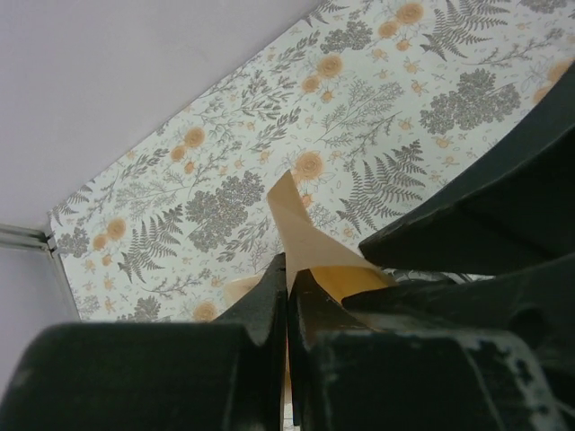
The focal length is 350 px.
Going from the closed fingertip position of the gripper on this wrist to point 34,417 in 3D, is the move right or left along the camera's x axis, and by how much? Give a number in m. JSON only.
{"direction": "left", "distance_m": 0.019}

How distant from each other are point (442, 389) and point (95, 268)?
698 mm

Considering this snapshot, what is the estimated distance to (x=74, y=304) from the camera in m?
0.628

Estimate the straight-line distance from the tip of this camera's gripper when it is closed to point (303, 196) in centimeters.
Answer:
39.0

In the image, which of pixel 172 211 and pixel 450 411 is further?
pixel 172 211

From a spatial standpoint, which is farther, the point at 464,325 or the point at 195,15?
the point at 195,15

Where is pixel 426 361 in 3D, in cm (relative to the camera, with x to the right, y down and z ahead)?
(1.2, 1.3, 3.2)

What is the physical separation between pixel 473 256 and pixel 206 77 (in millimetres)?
601

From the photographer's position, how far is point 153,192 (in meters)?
0.619

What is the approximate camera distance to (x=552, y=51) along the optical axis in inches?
18.75

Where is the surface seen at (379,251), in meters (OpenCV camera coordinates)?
(0.033, 0.013, 0.132)

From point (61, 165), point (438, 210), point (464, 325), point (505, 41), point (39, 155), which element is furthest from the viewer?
point (61, 165)

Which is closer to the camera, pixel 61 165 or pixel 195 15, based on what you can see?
pixel 195 15

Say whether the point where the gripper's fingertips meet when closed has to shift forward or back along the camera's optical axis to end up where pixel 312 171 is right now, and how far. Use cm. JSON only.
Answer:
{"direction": "forward", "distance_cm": 39.1}

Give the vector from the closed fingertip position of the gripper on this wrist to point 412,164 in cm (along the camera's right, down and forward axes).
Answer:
(17.2, -9.3, 34.9)

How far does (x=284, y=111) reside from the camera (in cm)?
57.8

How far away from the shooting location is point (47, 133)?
21.36 inches

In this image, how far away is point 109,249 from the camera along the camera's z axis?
62.1 cm

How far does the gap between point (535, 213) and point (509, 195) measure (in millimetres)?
10

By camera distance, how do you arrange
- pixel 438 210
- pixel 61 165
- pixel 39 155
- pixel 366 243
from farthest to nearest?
pixel 61 165, pixel 39 155, pixel 366 243, pixel 438 210

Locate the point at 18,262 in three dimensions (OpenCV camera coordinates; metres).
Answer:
(-0.512, 0.086, 0.649)

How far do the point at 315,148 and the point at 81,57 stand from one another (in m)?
0.352

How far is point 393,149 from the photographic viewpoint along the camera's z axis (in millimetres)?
511

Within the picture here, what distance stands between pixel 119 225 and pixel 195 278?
0.619 ft

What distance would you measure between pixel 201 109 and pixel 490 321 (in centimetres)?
62.9

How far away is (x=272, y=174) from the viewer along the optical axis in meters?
0.559

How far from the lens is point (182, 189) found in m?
0.603
